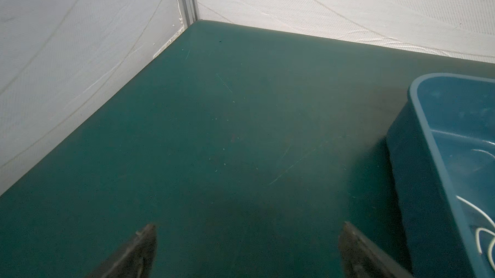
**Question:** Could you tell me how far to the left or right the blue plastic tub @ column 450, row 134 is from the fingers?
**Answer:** Approximately 23.2 cm right.

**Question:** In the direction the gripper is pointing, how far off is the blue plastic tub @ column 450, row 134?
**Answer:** 11.9 cm in the pointing direction.

